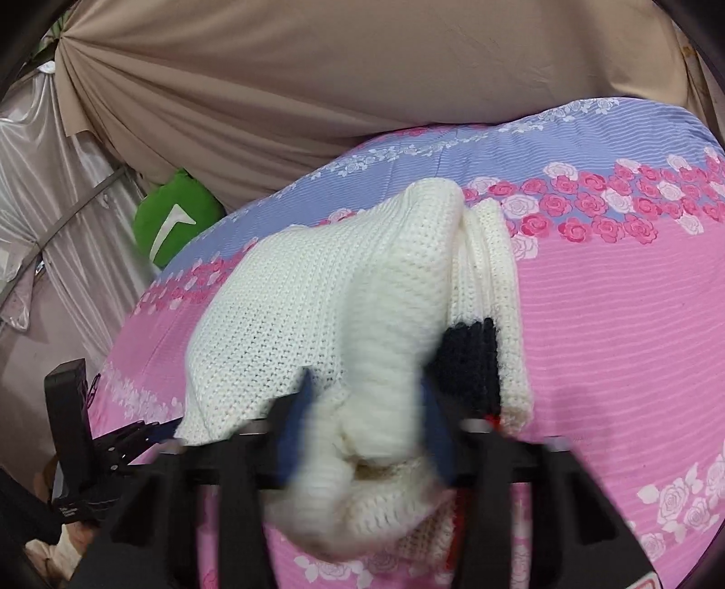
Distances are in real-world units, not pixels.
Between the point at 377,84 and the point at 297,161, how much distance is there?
0.297 m

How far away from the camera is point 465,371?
0.349 feet

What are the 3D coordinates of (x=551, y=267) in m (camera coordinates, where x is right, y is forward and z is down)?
(0.130, 0.161, -0.024)

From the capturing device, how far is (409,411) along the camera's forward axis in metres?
0.099

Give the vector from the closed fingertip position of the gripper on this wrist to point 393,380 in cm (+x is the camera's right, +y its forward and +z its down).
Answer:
(1.1, -2.3, -0.6)

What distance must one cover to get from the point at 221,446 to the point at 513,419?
114 millimetres

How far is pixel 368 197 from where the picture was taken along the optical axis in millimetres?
350

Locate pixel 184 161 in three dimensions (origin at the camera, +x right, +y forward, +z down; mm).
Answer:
(-531, 628, -419)

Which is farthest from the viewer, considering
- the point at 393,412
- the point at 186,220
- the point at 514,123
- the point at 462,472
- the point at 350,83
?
the point at 186,220

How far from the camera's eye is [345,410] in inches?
4.08

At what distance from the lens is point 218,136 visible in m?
0.537

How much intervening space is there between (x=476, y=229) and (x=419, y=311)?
9.5 cm

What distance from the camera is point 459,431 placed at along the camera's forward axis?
3.01 inches

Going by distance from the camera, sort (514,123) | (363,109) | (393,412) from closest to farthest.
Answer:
(393,412), (514,123), (363,109)

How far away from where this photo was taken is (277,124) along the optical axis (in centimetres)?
48.9

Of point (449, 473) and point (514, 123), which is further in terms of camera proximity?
point (514, 123)

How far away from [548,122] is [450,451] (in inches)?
15.95

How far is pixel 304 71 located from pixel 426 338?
49.7 cm

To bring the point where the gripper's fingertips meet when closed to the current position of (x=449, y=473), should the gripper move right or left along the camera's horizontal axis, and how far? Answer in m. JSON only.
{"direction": "right", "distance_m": 0.022}

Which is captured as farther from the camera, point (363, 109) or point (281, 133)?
point (281, 133)

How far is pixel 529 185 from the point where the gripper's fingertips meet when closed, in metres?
0.235

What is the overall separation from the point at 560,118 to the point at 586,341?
326 millimetres

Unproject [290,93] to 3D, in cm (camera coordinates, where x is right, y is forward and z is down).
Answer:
(-13.7, 40.6, -39.5)

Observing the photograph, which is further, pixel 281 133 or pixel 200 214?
pixel 200 214

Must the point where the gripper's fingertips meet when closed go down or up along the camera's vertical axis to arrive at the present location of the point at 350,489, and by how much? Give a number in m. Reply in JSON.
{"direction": "down", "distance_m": 0.031}

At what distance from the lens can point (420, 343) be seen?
11.3 centimetres

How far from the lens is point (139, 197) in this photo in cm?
73.5
